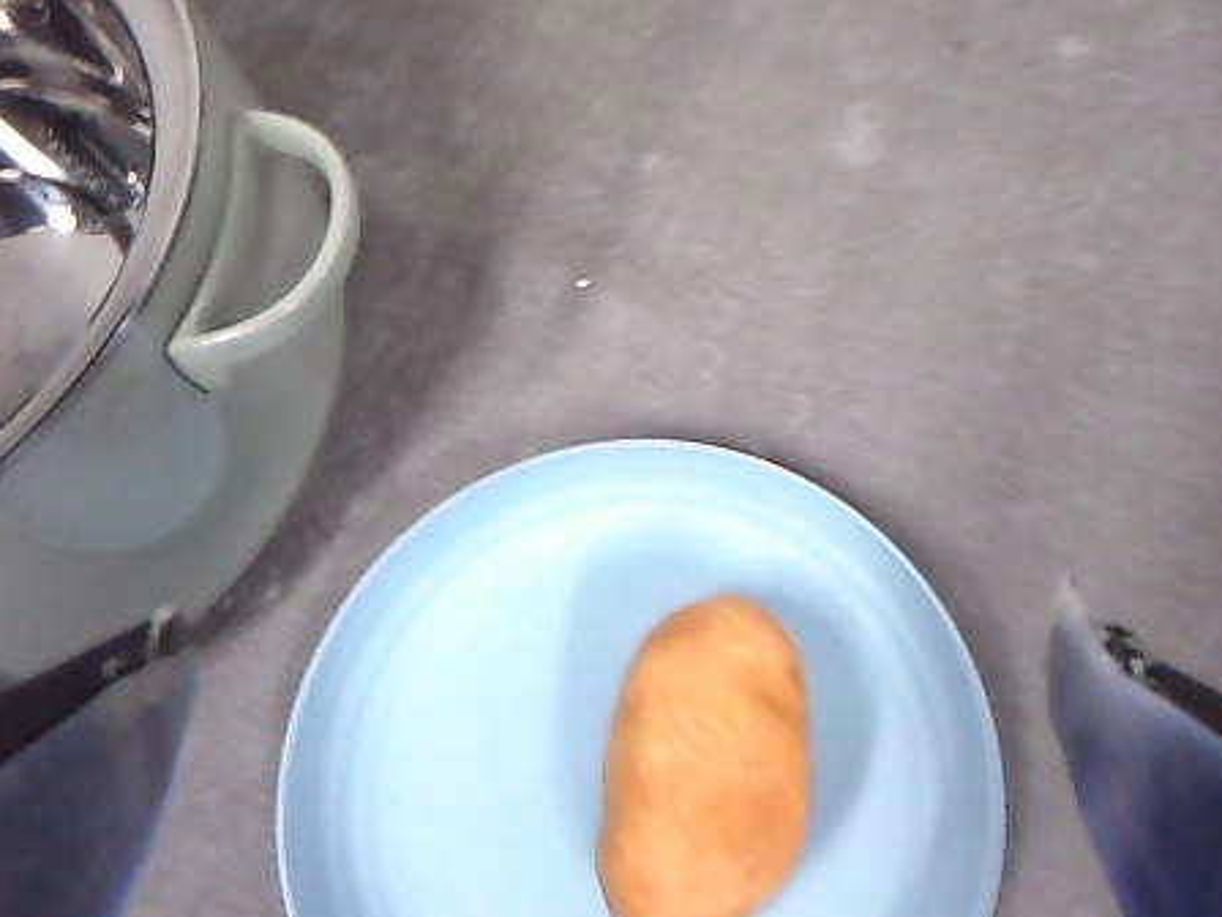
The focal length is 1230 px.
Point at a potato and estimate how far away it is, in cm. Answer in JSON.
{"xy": [707, 740], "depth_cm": 31.1}
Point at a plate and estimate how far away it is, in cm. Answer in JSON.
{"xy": [440, 760], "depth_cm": 36.4}
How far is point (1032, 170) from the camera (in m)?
0.44
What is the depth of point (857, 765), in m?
0.36
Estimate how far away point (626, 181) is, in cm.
45.1
